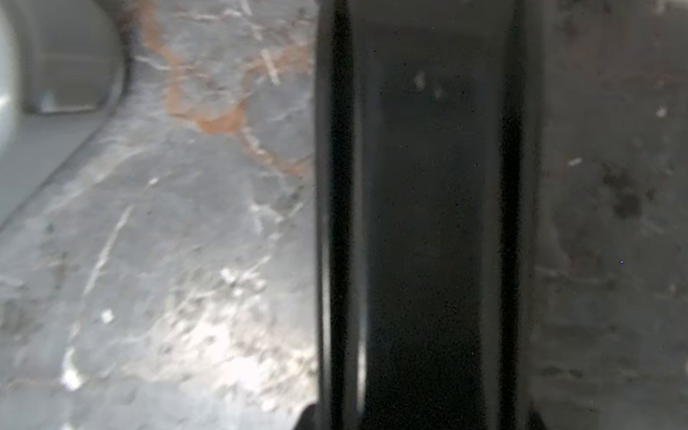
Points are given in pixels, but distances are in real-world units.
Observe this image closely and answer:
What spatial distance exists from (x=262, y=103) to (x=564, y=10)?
5.8 cm

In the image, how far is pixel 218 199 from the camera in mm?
121

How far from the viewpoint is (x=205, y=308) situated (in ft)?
0.417

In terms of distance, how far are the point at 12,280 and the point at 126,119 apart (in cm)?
4.0

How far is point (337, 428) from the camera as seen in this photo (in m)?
0.075

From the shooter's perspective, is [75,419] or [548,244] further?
[75,419]

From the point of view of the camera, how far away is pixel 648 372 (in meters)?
0.109

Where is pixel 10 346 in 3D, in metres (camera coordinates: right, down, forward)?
(-0.067, 0.023, 0.139)

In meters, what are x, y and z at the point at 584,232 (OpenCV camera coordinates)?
(0.044, 0.003, 0.106)

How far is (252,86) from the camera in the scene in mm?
114

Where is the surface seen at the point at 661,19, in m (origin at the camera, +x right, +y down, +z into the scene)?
(0.056, -0.032, 0.093)

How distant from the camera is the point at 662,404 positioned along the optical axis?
11.0 centimetres

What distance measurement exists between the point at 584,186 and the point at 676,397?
4.0 cm

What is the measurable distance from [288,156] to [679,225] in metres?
0.073

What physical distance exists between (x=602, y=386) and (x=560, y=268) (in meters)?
0.022

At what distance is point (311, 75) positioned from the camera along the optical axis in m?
0.111

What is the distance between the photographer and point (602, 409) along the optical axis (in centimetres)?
11.3

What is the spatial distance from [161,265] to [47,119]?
36mm

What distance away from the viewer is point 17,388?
141mm

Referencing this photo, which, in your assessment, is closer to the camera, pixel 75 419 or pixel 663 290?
pixel 663 290
